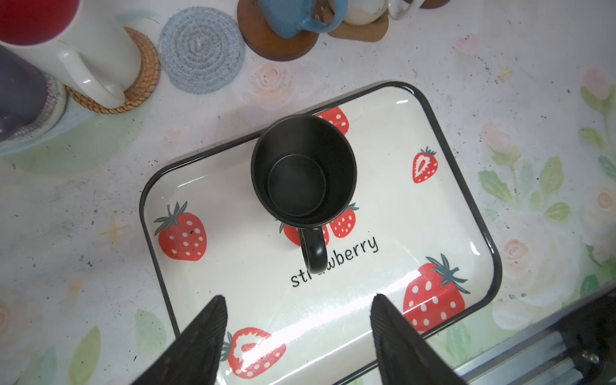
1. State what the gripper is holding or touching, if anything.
The gripper isn't holding anything.
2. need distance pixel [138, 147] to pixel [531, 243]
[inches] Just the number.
19.5
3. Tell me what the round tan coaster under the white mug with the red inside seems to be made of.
Woven fiber, like rattan
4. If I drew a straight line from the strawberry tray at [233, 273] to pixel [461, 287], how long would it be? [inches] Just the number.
10.4
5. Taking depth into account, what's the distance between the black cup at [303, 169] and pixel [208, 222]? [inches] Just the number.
4.8
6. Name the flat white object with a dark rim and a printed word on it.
A serving tray
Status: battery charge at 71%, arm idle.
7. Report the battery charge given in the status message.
The battery charge is 71%.
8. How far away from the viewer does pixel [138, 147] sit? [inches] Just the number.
10.0
